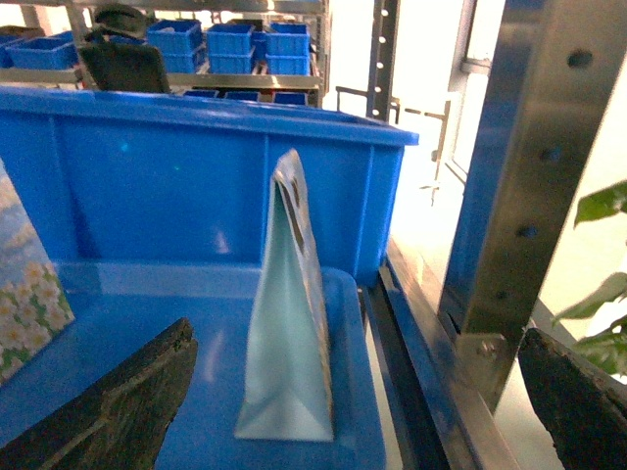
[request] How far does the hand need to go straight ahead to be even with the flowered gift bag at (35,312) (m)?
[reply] 0.150 metres along the approach axis.
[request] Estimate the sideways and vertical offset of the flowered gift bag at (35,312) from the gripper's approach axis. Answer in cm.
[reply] Move 23.0 centimetres left and 12.4 centimetres down.
